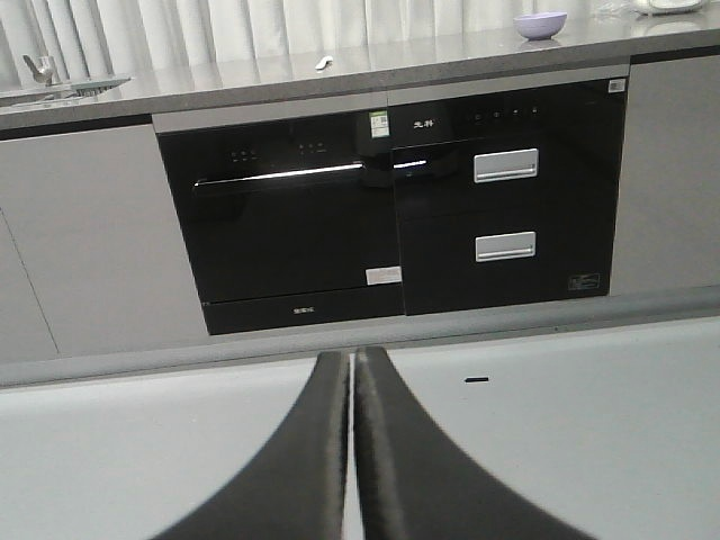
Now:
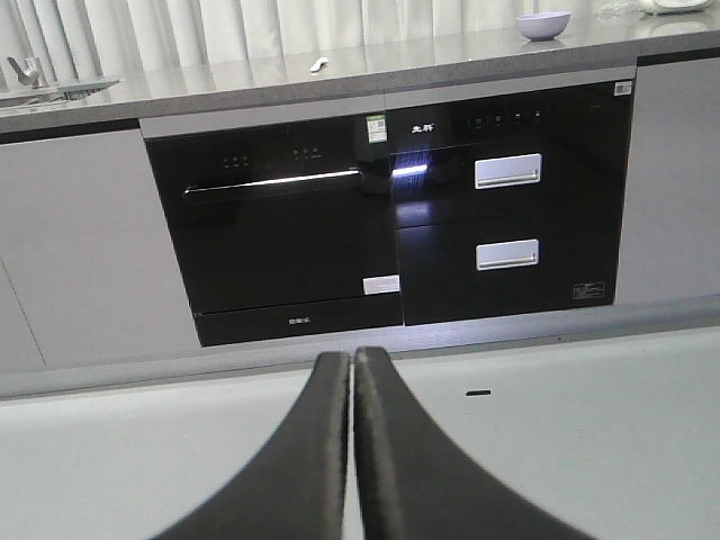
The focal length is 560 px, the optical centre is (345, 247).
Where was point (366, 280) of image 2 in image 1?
[368, 271]
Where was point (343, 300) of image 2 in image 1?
[347, 291]
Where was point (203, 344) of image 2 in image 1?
[211, 333]
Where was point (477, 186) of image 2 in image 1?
[476, 180]
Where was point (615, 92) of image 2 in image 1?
[609, 90]
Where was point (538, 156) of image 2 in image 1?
[535, 151]
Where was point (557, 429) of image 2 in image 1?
[552, 413]
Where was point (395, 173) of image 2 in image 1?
[396, 167]
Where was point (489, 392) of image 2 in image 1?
[487, 379]
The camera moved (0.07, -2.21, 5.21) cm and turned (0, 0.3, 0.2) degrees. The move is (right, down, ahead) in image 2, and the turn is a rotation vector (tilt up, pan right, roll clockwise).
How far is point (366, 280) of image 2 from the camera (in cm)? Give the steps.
Match in image 1: (368, 271)
Lens distortion: small
With the camera's turn undone = (368, 271) rotated by (0, -0.3, -0.2) degrees = (365, 271)
Shift in y = 271 − 280 = -9 px, too small to triangulate
Depth by eye ≈ 153.3 cm
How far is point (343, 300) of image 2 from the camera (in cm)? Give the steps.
Match in image 1: (347, 291)
Lens distortion: small
With the camera's turn undone = (347, 291) rotated by (0, -0.3, -0.2) degrees = (344, 291)
Shift in y = 291 − 300 = -9 px, too small to triangulate
Depth by eye ≈ 156.2 cm
